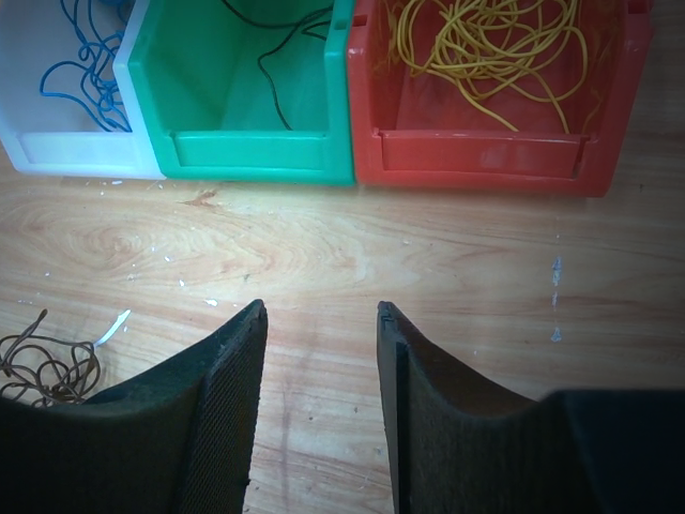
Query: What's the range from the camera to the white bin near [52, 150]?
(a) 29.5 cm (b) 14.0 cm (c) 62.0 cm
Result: a
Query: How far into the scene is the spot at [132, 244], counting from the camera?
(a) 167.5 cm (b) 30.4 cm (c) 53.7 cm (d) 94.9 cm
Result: b
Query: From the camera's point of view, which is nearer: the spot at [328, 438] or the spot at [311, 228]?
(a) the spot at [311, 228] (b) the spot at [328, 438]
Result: b
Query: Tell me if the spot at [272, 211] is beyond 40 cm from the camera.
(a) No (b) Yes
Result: a
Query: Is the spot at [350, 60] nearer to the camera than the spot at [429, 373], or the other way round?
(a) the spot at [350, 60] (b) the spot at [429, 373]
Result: b
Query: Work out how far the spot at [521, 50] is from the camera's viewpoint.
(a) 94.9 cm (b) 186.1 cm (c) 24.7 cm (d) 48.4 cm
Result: c
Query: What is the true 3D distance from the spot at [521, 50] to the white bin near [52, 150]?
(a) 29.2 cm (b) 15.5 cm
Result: a
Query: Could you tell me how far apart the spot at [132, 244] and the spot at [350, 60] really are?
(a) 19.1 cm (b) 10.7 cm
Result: a
